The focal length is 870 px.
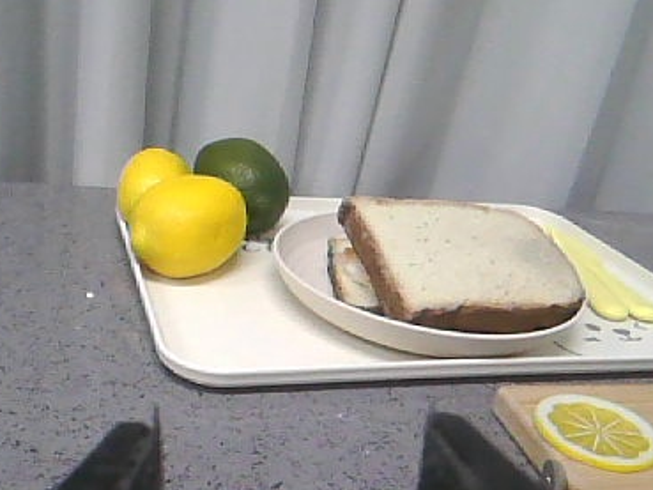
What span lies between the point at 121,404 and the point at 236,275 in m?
0.172

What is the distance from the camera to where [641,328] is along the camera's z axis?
59.0 cm

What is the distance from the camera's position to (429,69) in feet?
2.479

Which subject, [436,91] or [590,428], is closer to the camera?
[590,428]

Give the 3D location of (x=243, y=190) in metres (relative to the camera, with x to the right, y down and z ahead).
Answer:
(-0.058, -0.038, 0.599)

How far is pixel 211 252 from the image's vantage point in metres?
0.536

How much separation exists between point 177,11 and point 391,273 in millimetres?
326

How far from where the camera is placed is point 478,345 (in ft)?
1.566

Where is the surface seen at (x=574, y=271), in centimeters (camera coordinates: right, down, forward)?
(15.5, 1.7, 55.4)

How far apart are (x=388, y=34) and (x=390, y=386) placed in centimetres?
35.5

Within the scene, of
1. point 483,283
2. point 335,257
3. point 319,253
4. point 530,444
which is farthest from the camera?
point 319,253

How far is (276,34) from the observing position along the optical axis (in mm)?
689

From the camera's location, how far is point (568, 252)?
68.9 centimetres

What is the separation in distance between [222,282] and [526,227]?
20.2 cm

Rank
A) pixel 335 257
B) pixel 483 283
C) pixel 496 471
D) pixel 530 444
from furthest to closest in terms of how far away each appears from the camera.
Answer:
pixel 335 257 → pixel 483 283 → pixel 530 444 → pixel 496 471

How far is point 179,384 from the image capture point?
0.433 m

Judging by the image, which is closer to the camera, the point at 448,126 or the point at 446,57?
the point at 446,57

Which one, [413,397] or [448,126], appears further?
[448,126]

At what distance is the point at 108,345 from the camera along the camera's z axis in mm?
459

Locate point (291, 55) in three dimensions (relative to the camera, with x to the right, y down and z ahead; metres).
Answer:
(-0.029, -0.151, 0.699)

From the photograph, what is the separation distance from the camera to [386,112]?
752 millimetres

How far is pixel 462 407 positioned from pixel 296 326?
0.110m

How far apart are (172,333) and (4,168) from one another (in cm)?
30.2
